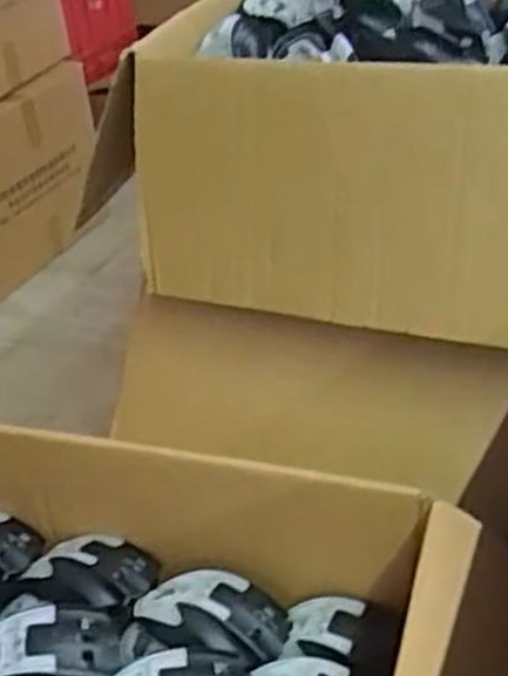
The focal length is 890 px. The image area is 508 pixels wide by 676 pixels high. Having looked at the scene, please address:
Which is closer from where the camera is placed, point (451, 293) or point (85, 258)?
point (451, 293)

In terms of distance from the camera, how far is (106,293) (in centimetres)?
194.5

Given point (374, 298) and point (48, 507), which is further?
point (48, 507)

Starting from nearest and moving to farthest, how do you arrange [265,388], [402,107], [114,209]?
[402,107], [265,388], [114,209]

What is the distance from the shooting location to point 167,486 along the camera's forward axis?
2.267 feet

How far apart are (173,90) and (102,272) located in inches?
54.12

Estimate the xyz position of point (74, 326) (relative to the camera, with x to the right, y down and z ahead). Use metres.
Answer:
(-0.377, -0.025, 1.873)

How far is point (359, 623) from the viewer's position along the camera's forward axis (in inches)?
26.11

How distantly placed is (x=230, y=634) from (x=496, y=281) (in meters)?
0.315

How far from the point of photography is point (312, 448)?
2.629 feet

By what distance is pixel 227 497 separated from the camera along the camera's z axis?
2.220 ft

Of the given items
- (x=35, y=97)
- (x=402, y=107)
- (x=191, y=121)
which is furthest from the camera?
(x=35, y=97)

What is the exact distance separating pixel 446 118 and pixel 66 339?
1.407 metres

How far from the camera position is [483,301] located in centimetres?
63.4

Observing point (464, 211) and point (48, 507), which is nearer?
point (464, 211)

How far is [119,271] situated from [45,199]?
226 mm

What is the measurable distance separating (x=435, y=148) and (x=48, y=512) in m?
0.425

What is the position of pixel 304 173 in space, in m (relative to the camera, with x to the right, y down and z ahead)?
(0.037, -0.120, 0.651)

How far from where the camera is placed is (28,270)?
6.767ft

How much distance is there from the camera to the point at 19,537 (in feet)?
2.440

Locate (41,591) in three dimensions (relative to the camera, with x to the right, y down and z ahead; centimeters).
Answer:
(-16.4, 19.6, 69.0)

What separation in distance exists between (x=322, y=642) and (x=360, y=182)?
13.28 inches

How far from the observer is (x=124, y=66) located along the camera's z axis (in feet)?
2.359
